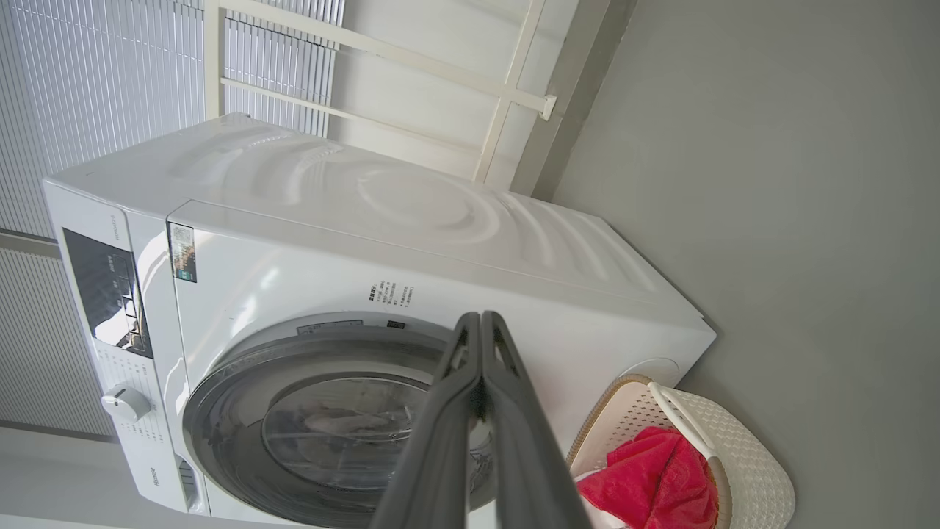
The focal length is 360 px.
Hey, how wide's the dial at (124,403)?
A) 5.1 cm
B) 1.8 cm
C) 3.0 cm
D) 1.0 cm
A
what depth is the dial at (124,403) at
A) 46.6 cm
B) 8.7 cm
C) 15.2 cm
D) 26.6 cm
A
